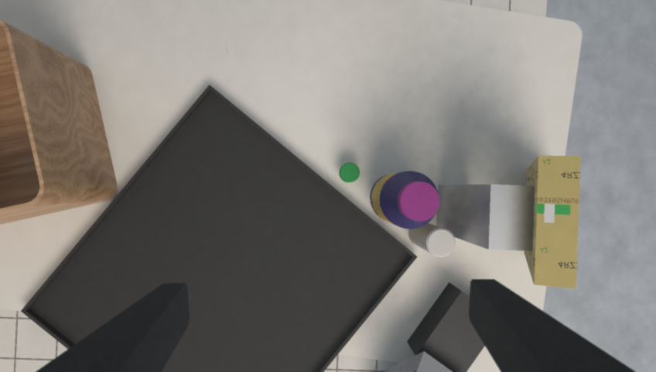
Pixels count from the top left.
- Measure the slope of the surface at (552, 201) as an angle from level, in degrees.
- 22°
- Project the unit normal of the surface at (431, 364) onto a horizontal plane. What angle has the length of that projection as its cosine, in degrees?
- 51°
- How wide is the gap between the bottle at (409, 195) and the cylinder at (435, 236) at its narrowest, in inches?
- 0.3 inches
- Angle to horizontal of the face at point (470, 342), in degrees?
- 0°
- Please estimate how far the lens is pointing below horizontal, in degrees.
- 88°
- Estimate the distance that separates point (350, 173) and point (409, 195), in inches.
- 4.2 inches
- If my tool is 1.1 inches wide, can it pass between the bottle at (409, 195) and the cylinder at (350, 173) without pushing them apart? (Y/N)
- N
